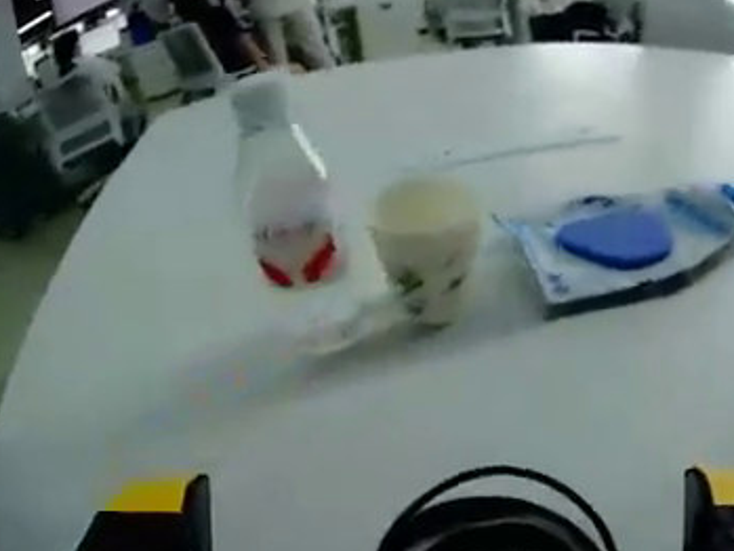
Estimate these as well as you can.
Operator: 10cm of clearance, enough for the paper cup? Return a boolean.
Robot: True
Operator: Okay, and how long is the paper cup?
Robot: 9.7cm
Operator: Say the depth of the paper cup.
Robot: 26.3cm
